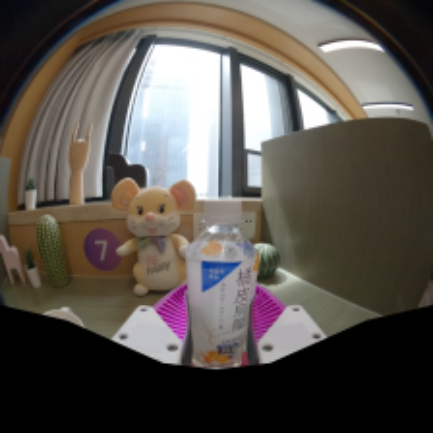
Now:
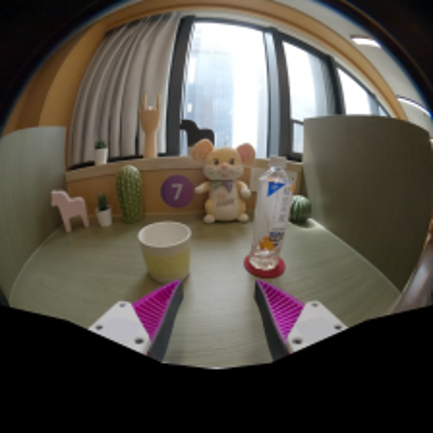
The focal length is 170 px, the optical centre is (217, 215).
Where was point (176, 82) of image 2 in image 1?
[121, 111]
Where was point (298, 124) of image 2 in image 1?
[253, 155]
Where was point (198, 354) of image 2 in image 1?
out of view
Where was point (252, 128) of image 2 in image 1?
[201, 164]
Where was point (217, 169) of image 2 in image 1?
[140, 221]
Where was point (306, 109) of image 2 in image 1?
[261, 137]
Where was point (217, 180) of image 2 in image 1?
[144, 237]
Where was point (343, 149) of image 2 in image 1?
[319, 173]
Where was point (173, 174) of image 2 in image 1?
[94, 228]
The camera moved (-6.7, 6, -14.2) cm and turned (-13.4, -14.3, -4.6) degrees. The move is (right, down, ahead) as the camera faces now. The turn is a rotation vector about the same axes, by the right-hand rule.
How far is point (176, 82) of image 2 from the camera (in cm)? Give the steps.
In image 1: (121, 111)
Lens distortion: too large to triangulate
Estimated depth ≈ 80.0 cm
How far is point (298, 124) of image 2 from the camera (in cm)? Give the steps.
In image 1: (253, 155)
Lens distortion: too large to triangulate
Estimated depth ≈ 107.1 cm
